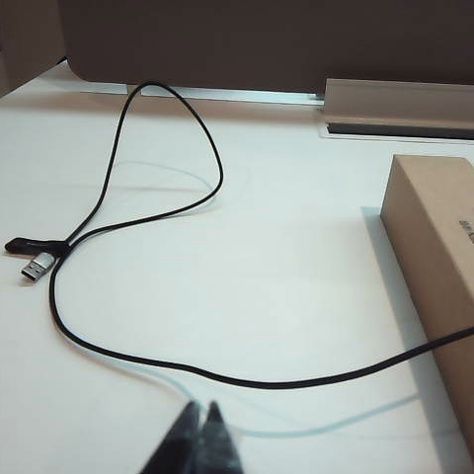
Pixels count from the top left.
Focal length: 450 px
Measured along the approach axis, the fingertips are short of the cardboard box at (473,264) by 0.17m.
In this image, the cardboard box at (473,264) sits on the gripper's right.
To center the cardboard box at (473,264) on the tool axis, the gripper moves 0.15m right and 0.07m down.
